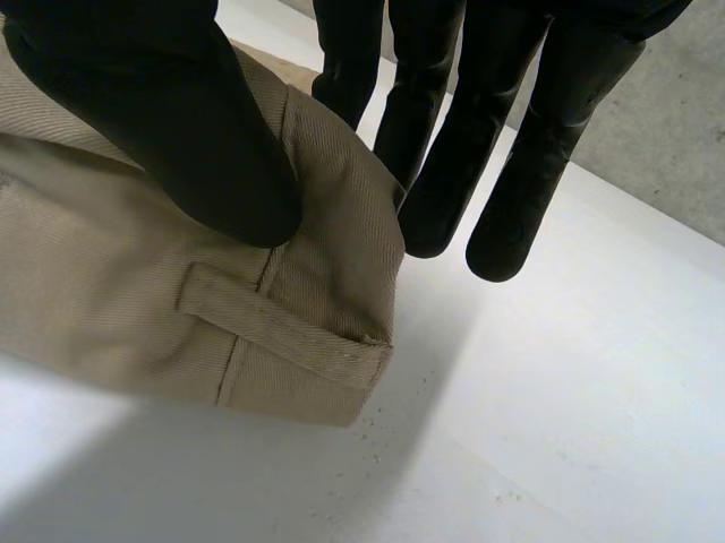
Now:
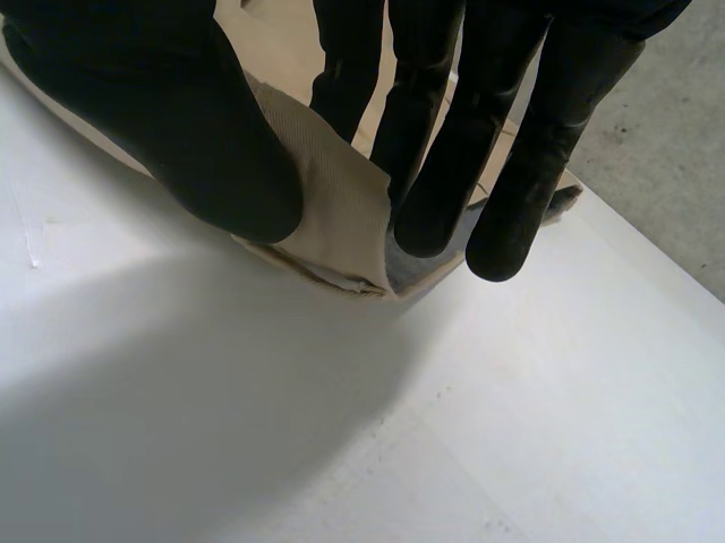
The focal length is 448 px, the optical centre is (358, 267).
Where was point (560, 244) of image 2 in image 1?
hidden
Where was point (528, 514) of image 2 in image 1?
[535, 476]
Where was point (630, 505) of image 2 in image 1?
[632, 440]
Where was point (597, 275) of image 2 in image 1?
[558, 224]
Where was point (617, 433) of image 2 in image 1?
[607, 374]
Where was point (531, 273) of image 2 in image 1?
hidden
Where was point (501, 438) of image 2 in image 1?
[494, 408]
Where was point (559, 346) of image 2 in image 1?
[534, 303]
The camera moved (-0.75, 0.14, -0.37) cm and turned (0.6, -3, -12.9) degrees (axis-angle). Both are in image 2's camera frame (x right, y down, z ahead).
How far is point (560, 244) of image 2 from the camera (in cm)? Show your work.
In image 1: hidden, so can't triangulate
Estimated depth ≈ 36.2 cm
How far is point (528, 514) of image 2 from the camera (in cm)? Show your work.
In image 1: (535, 476)
Lens distortion: small
Corrected for the turn = (535, 476) rotated by (-0.6, 3, 12.9) degrees = (510, 524)
Disparity in x = 510 - 528 = -18 px
Pixels from centre = 510 - 358 = 152 px
Depth = (focal length × move right - pixels from centre × move ahead) / disparity = (448 × (-0.75) - 152 × (-0.37)) / (-18) = (-336 - (-56.24)) / (-18) = -279.76 / (-18) = 15.5 cm
